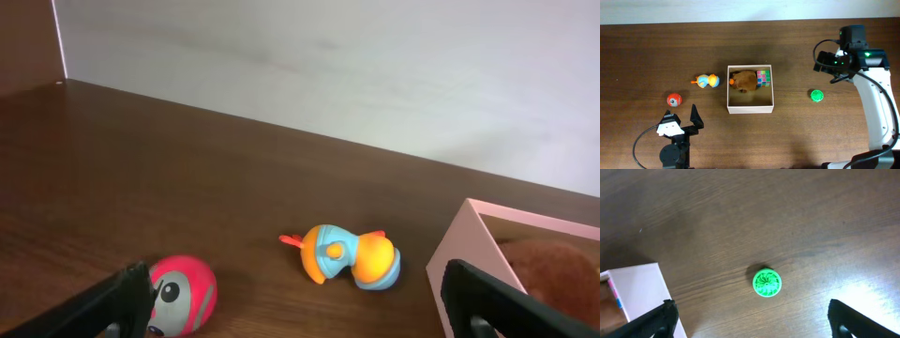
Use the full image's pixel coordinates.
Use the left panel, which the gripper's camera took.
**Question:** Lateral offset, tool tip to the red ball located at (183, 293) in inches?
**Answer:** 3.2 to the left

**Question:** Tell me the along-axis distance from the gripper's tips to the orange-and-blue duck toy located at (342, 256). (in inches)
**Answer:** 5.8

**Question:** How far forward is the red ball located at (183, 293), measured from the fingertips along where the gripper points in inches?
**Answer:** 3.1

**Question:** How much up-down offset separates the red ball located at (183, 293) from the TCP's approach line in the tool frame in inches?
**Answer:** 3.8 down

